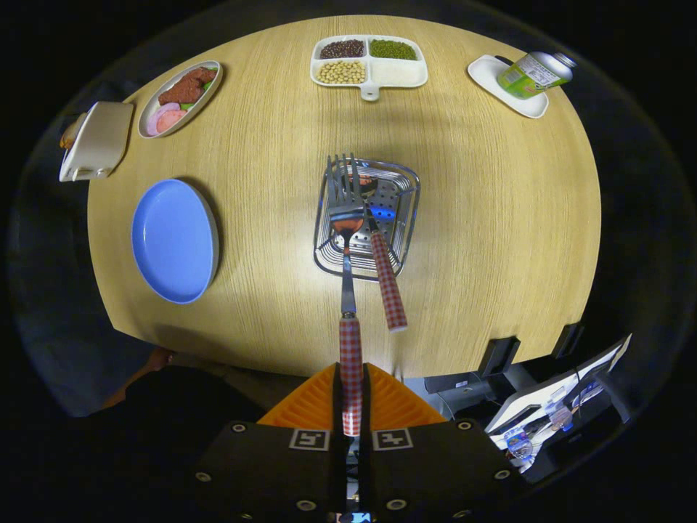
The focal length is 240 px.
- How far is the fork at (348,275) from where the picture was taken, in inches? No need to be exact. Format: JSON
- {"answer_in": 6}
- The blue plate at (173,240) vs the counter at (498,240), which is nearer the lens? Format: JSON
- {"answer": "counter"}
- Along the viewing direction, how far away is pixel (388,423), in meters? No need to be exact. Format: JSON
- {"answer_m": 0.07}
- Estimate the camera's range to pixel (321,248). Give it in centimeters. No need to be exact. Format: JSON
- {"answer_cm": 28}
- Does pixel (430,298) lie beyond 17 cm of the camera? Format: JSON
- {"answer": true}
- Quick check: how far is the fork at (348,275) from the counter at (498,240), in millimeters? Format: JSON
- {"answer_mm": 215}
